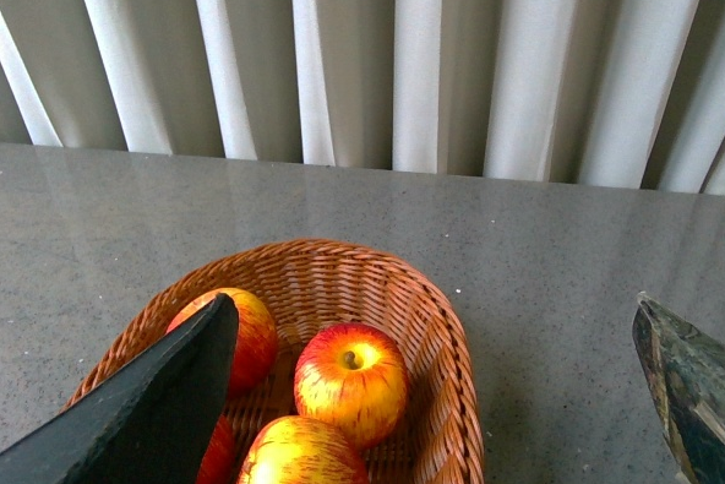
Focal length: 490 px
end effector lateral offset to the brown woven wicker basket located at [442, 337]: right by 2.9cm
tool tip to the brown woven wicker basket located at [442, 337] along axis: 16.3cm
